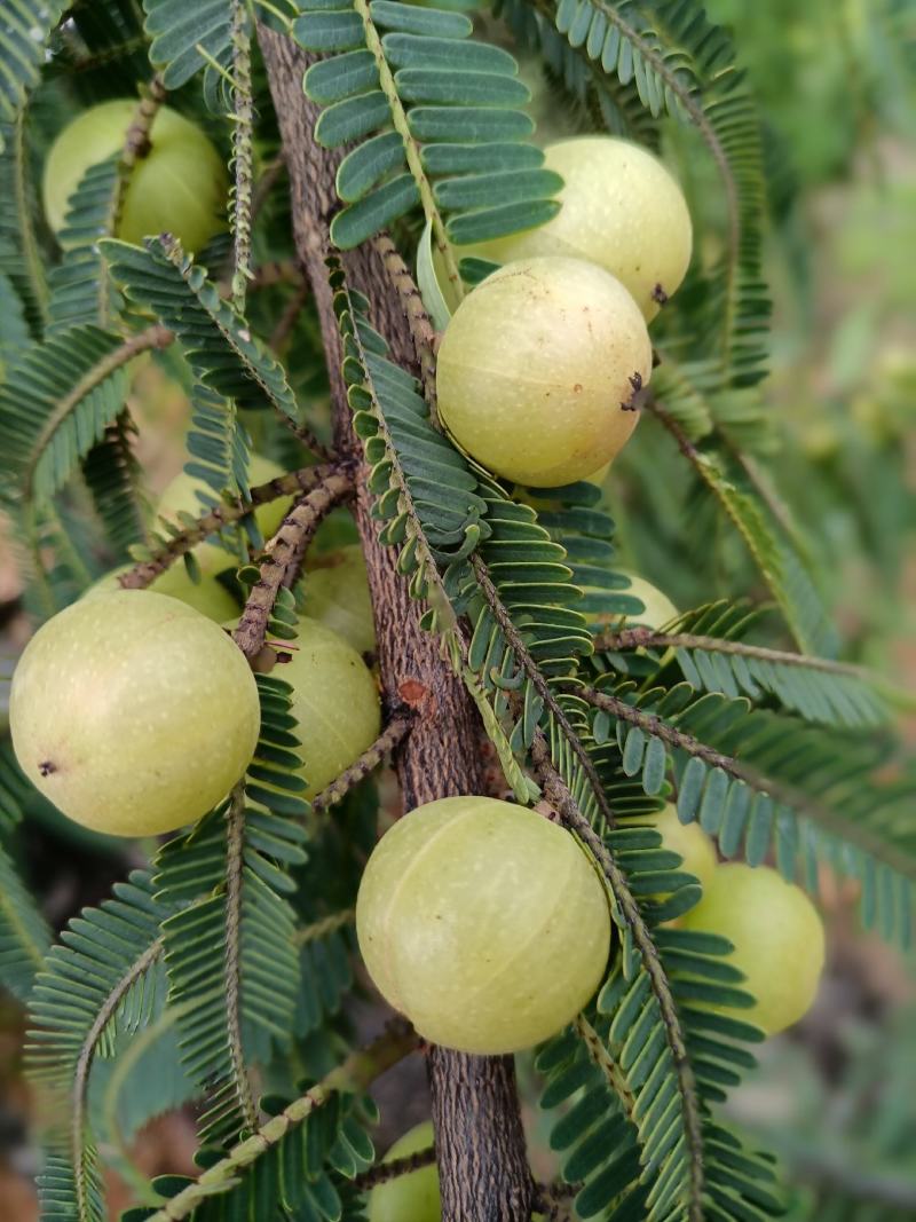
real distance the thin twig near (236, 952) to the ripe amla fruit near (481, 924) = 1.3 inches.
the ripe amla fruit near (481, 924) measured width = 1.2 inches.
